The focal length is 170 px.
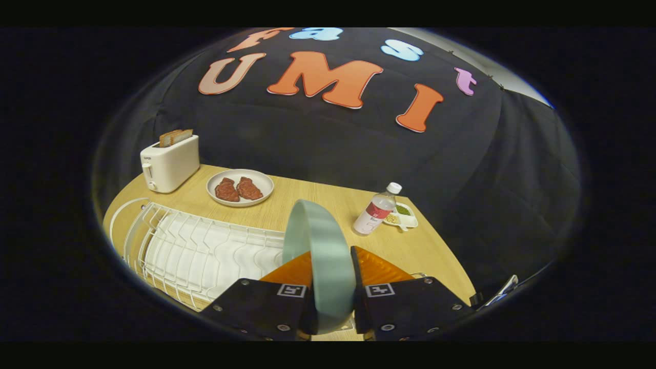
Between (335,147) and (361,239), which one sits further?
(335,147)

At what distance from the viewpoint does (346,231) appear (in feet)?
1.430

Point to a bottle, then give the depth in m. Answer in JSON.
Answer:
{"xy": [376, 210], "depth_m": 0.370}

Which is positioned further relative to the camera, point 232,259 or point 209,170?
point 209,170

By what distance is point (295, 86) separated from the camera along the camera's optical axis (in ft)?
1.397

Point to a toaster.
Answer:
(170,161)

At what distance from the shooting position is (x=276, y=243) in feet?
1.087

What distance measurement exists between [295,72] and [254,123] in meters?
0.246

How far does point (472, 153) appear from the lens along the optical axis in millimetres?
608

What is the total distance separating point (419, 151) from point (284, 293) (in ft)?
2.372

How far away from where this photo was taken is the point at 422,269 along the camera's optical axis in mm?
366

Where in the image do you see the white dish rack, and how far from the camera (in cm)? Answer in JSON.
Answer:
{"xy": [205, 250], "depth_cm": 24.7}

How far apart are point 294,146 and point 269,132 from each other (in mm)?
108

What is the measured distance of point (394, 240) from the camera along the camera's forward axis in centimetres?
45.0

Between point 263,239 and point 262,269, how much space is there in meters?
0.082

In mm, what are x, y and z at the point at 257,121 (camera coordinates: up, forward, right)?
(275, 488, -255)

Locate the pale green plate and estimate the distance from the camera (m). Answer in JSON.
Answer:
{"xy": [320, 256], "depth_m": 0.089}

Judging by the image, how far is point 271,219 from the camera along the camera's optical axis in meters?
0.393

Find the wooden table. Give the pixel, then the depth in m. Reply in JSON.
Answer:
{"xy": [328, 200], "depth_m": 0.537}

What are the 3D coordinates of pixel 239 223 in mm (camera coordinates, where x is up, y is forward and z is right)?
(-87, 345, -216)

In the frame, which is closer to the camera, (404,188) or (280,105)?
(280,105)

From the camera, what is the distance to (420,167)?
0.666 meters
